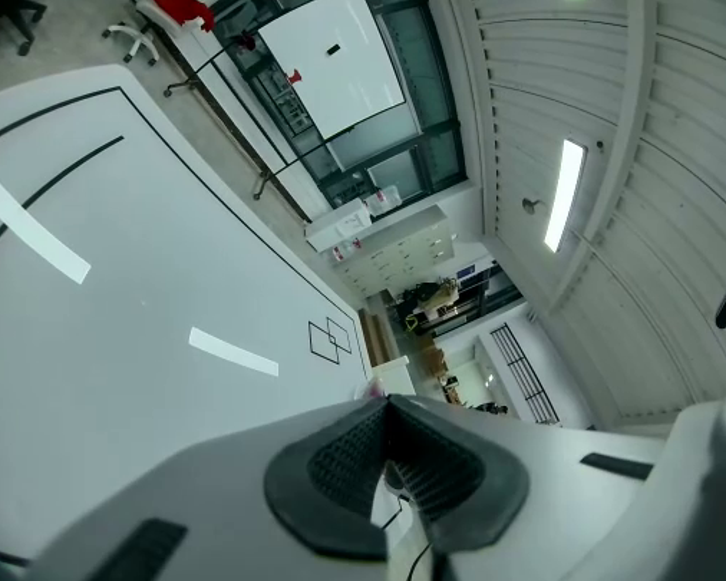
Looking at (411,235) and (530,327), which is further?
(530,327)

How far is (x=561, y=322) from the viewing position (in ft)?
7.996

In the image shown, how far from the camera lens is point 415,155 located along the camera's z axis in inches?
110.24

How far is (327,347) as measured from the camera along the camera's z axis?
17.41 inches

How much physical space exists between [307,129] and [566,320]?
4.438 m

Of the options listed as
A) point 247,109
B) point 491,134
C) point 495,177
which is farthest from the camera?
point 495,177

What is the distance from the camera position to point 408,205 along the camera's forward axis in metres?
3.324

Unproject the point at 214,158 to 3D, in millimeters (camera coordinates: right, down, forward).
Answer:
(-1360, -1185, 1604)

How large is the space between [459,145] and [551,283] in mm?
2486

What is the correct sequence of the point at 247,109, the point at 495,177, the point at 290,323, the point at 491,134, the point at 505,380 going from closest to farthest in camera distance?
the point at 290,323 < the point at 247,109 < the point at 491,134 < the point at 495,177 < the point at 505,380

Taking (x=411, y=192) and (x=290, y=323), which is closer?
(x=290, y=323)

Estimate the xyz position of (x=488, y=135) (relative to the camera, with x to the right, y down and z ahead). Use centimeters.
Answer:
(163.9, -210.4, 226.5)

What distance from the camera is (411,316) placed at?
458.2cm

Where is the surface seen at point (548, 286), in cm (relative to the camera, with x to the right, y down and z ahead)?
(274.8, -7.1, 257.1)

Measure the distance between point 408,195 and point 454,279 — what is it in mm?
2063

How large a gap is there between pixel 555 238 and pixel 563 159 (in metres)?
0.822

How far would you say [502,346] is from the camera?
5.184m

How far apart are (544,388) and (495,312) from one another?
8.066 feet

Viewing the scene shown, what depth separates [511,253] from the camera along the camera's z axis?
10.921 ft

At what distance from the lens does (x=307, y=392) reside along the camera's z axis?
31.7 centimetres

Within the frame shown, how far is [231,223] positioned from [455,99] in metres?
3.397

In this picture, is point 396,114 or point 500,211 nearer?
point 396,114

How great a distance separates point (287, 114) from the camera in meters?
2.171
